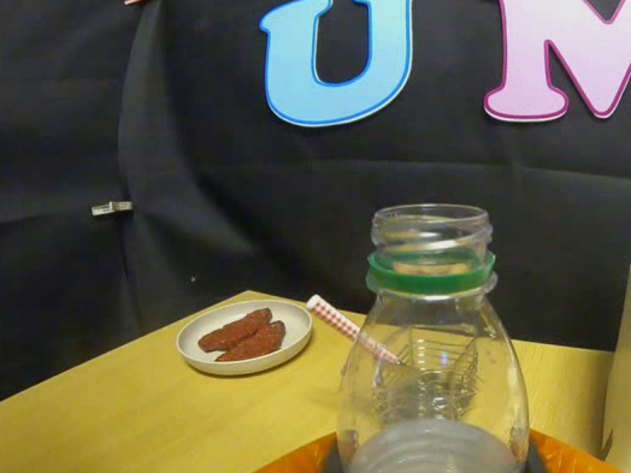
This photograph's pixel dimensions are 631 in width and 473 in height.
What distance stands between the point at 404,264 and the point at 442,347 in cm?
2.5

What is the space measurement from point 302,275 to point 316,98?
372 millimetres

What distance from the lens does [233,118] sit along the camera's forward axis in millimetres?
775

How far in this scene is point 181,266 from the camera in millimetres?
1013

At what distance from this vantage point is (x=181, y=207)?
95.2 cm

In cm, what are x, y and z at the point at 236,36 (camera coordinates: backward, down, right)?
(-73.6, -48.4, -20.3)

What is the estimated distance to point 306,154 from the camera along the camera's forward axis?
2.222ft

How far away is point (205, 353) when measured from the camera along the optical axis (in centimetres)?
51.8

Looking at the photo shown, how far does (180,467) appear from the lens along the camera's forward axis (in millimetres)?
300

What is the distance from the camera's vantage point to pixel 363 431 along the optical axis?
9.5 centimetres

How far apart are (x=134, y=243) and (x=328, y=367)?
0.769 metres

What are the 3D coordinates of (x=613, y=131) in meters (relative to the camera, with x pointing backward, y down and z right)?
(-0.382, -0.170, 0.362)

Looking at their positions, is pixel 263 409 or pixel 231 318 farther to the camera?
pixel 231 318

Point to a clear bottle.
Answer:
[434, 392]

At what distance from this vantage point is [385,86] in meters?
0.559

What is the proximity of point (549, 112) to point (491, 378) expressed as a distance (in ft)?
1.587

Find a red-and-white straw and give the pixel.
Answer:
(352, 330)

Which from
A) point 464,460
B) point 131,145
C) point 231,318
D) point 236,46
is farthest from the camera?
point 131,145

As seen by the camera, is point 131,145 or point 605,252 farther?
point 131,145
